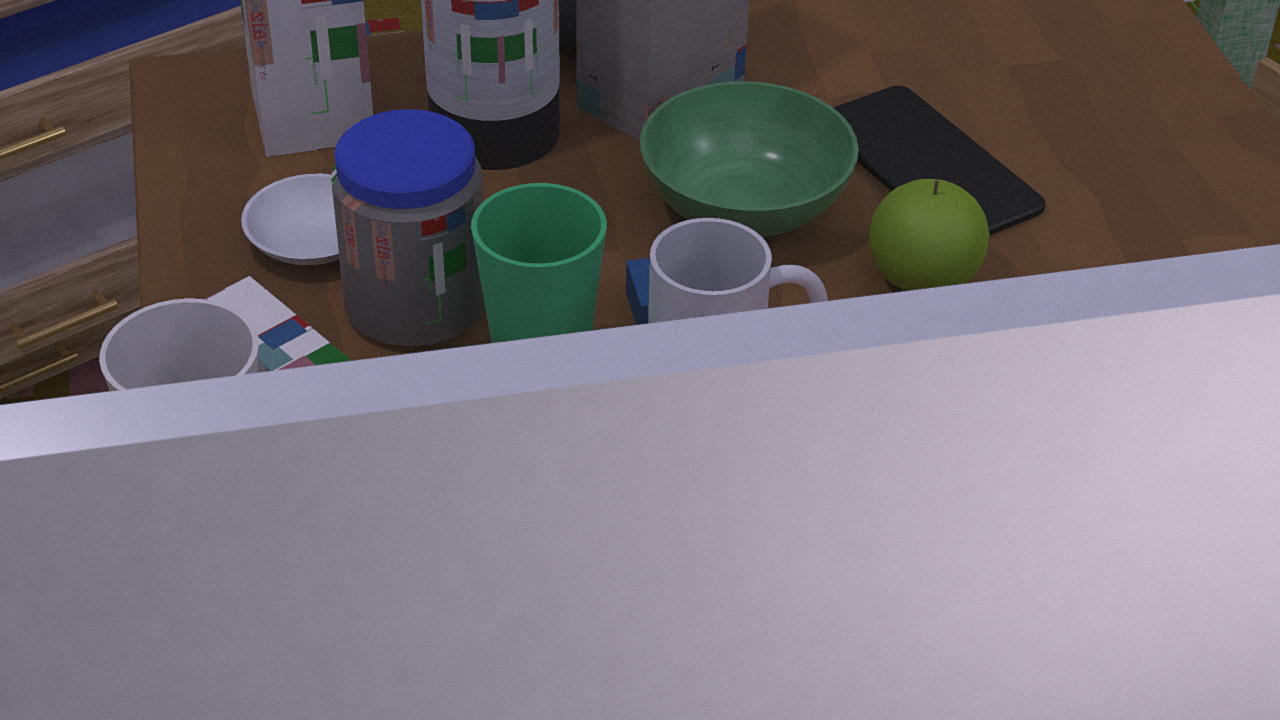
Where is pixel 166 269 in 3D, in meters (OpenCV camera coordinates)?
(-0.294, -0.056, 1.275)

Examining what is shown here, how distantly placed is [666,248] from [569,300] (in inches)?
2.42

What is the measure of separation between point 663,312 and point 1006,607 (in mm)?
521

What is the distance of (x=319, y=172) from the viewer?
135.2 cm

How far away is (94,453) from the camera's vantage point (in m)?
0.503

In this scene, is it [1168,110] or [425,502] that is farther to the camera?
[1168,110]

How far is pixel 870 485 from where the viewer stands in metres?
0.570

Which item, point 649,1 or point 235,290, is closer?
point 235,290

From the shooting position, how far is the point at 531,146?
135.5 centimetres

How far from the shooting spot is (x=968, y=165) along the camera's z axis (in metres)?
1.356

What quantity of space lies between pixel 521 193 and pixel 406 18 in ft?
6.678

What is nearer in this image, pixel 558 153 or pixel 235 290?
pixel 235 290

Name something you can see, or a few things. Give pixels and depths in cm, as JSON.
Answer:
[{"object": "bowl", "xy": [749, 154], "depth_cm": 135.9}, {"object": "jar", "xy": [408, 227], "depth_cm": 115.7}]

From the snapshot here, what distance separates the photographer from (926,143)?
1373 mm

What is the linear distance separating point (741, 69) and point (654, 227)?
169 millimetres

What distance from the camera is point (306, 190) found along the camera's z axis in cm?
131.6

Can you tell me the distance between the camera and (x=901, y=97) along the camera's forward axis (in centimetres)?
141.2

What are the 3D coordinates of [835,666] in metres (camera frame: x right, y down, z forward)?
(0.059, 0.093, 0.621)
